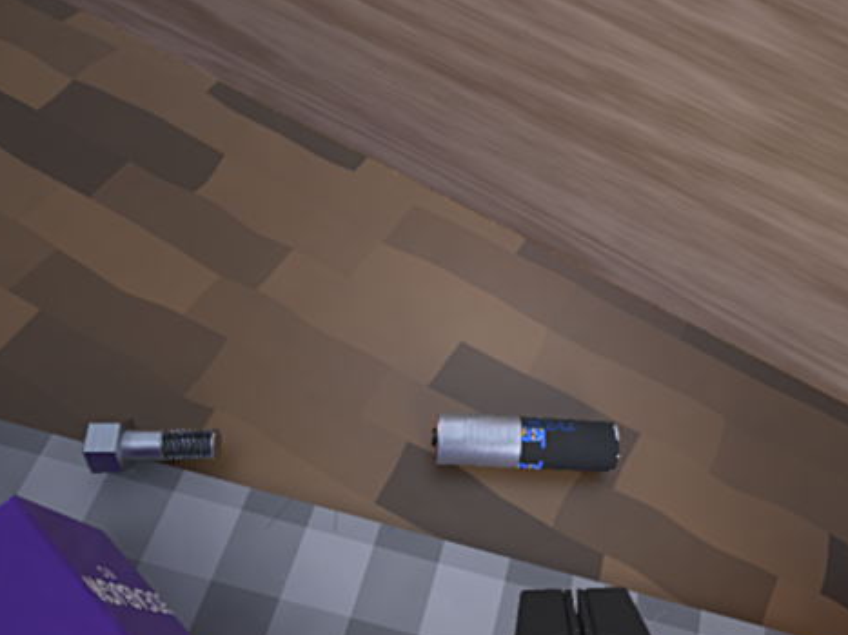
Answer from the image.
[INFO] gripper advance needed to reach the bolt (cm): 3.9
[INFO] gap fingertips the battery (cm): 5.7
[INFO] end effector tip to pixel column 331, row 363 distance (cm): 10.4
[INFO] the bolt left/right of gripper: left
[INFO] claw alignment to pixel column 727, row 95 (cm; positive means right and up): 13.3, 17.6
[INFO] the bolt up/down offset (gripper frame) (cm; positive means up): 2.3
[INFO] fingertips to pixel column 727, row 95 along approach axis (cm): 33.5
